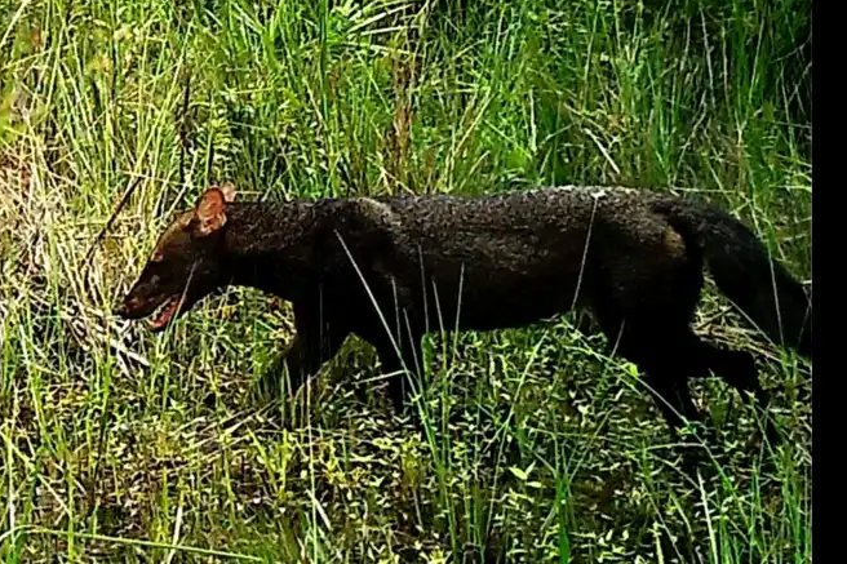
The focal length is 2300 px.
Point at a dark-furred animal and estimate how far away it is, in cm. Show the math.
Location: (480, 278)
Edges: (150, 257), (806, 293)
Size in pixels = sqrt((806 - 150)**2 + (293 - 257)**2) = 657 px
Physical size ~ 92.0 cm
Depth = focal length * physical size / size in pixels = 2300 * 92.0 / 657 = 322.1 cm
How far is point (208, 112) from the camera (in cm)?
359.9
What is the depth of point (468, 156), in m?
3.502
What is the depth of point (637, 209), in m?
3.151
